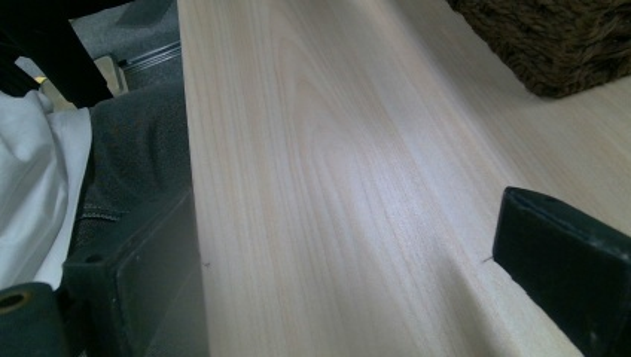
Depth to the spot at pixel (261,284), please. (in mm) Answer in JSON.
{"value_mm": 134}

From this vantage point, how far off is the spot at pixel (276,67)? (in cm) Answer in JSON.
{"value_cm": 19.8}

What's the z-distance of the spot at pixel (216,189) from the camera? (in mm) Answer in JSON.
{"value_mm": 161}

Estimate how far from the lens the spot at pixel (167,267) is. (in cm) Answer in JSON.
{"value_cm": 7.2}

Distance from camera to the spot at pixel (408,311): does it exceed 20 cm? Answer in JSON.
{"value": false}

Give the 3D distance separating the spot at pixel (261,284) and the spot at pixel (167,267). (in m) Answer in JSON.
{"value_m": 0.068}

